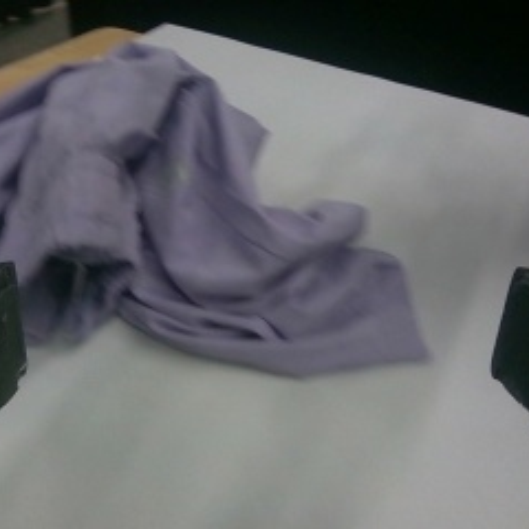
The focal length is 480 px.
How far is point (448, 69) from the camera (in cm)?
60.8
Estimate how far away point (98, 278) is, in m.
0.24
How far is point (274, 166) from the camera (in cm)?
37.6
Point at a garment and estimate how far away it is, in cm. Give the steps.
Location: (155, 221)
Edge pixels: (136, 327), (165, 48)
Size in pixels = sqrt((165 - 136)**2 + (327 - 48)**2) = 281 px
Real size ~ 13.8 cm
Distance from the camera = focal length * real size / size in pixels = 480 * 13.8 / 281 = 23.6 cm
